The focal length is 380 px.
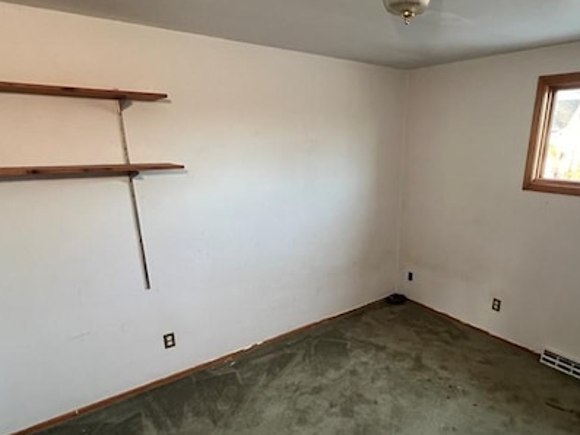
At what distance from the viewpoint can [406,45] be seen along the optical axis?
2613 mm

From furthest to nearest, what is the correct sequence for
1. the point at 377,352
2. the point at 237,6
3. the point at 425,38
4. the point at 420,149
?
the point at 420,149 > the point at 377,352 > the point at 425,38 > the point at 237,6

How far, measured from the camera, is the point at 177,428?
2.25 m

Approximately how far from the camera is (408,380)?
8.11 feet

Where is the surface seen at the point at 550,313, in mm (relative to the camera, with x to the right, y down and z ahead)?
(1967, 717, 2511)

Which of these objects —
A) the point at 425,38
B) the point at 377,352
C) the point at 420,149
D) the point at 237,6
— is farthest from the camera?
the point at 420,149

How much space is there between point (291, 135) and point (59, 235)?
1620 millimetres

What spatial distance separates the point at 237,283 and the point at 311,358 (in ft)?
2.66

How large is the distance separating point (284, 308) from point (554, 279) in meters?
2.14

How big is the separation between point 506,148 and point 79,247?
2.95m

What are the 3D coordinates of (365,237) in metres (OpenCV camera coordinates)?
(0.76, 0.20, 3.59)

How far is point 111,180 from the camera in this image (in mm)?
2432

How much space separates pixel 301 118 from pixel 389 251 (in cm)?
162

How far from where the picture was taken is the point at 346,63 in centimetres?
320

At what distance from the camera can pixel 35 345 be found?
2.32 metres

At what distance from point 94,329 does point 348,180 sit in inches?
85.8

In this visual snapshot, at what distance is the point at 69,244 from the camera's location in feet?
7.73

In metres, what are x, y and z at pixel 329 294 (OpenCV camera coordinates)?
(0.39, 0.72, 3.45)

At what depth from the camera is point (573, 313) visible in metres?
2.37

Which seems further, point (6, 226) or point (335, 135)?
point (335, 135)

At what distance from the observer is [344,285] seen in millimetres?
3530

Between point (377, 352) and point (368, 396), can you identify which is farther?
point (377, 352)
